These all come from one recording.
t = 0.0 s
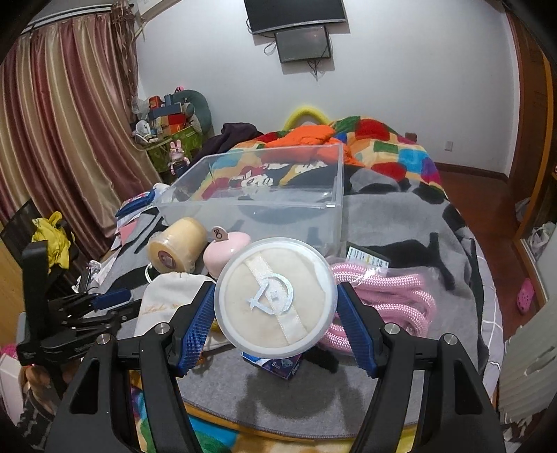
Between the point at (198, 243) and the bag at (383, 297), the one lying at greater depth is the point at (198, 243).
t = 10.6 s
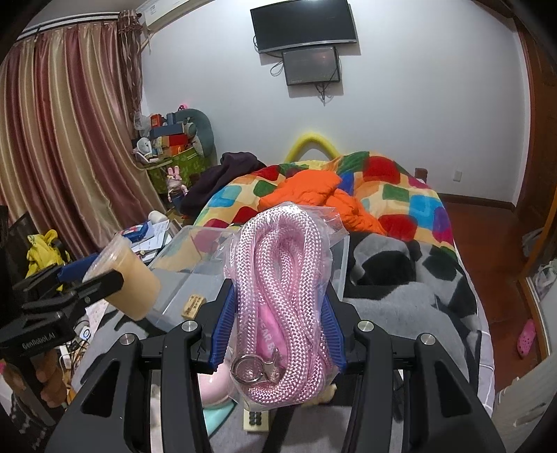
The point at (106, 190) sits 52.6in from the camera.
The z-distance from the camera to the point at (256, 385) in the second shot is 3.4in.
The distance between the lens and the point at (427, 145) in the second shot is 52.8in.
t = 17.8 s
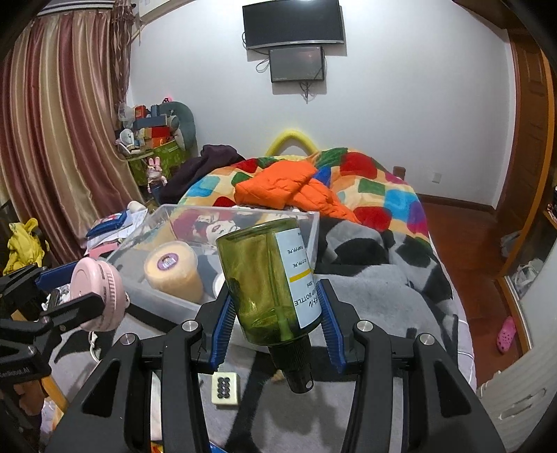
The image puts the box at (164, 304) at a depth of 7.5in.
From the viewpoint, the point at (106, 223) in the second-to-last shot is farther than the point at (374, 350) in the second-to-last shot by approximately 50.7in.
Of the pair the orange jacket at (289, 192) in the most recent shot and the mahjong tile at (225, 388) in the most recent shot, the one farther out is the orange jacket.
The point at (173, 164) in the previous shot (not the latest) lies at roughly 60.9in from the camera.
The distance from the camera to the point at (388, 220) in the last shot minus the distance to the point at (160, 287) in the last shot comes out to 13.9in.
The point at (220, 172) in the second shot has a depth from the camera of 36.6in.
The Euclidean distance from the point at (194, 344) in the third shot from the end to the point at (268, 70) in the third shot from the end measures 74.6in.
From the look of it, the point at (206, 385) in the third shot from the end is 5.8in from the camera.
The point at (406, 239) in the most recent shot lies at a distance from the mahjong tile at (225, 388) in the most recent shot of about 18.5in.
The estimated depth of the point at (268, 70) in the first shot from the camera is 56.2in.
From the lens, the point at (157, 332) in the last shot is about 8.4in away.
